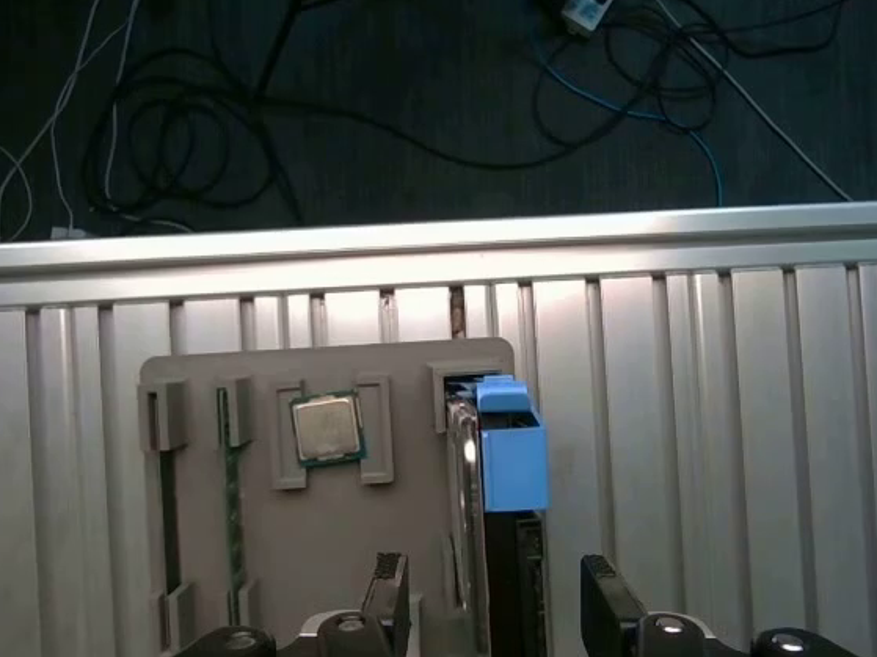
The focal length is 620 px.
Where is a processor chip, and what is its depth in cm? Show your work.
Location: (328, 419)
Edge pixels: (323, 396), (332, 462)
Size in the image = √((332 - 323)² + (462 - 396)²) = 67 px
Physical size ≈ 3.6 cm
Distance from the camera = focal length × physical size / size in the image = 620 × 3.6 / 67 = 33.3 cm
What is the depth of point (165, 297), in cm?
35.0
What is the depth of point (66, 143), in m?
1.169
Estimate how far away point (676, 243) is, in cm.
36.7
